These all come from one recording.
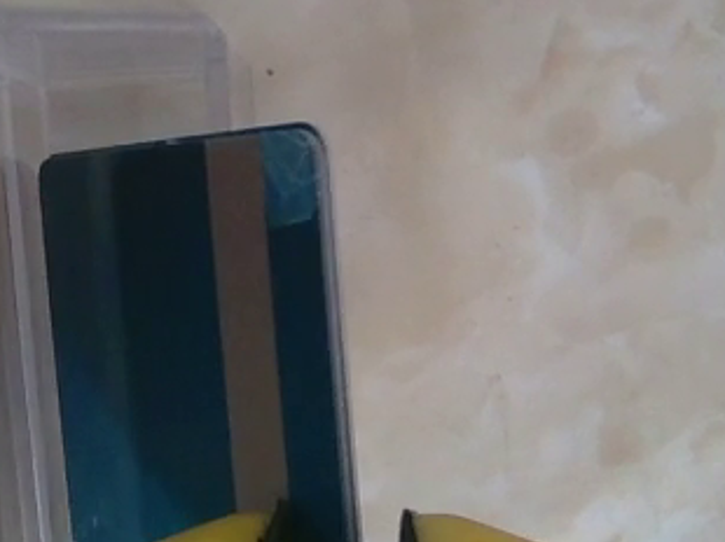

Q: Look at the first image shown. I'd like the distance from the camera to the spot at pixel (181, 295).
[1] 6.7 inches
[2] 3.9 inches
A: 2
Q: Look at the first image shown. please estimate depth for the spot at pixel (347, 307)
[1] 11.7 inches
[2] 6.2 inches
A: 2
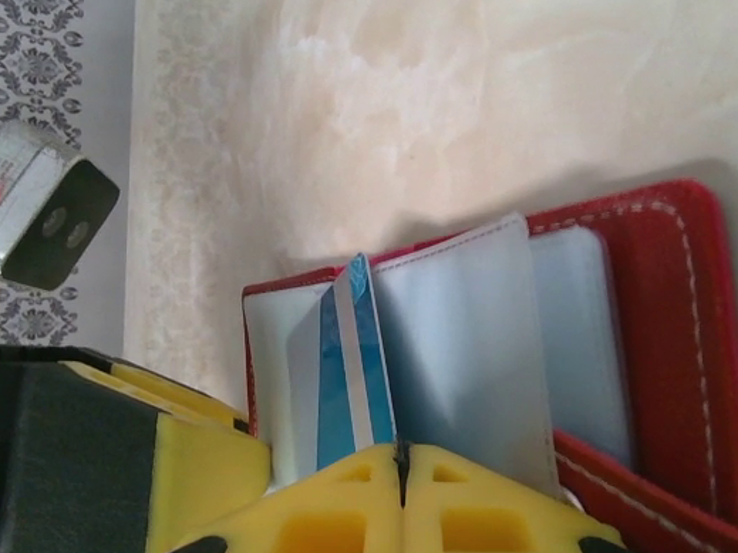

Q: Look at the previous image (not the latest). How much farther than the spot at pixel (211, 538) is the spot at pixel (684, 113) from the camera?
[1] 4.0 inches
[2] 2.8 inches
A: 1
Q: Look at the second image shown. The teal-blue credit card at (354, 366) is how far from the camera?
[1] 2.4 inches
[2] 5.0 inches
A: 2
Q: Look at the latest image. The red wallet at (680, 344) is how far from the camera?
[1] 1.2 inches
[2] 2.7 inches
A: 2
